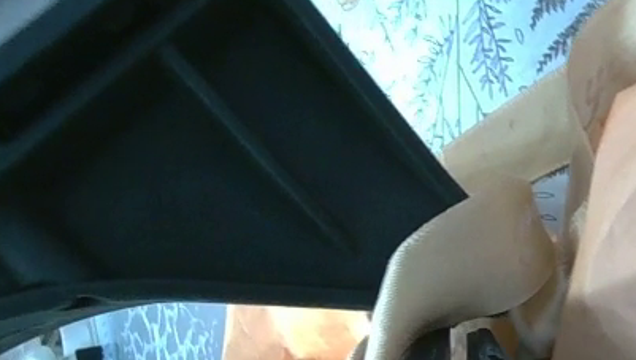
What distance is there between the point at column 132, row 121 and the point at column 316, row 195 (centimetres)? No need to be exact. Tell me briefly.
Roughly 3 cm.
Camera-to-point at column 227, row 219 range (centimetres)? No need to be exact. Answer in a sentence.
That's 13 cm.
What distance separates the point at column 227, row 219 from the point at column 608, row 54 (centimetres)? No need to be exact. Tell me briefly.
About 8 cm.
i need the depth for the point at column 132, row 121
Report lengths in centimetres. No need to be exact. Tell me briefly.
Roughly 13 cm from the viewpoint.
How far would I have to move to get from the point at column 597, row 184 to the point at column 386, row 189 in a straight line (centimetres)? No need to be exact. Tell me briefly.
approx 4 cm
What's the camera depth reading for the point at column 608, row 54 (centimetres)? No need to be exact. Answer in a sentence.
It's 14 cm away.
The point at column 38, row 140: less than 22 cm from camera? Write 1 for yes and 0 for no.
1
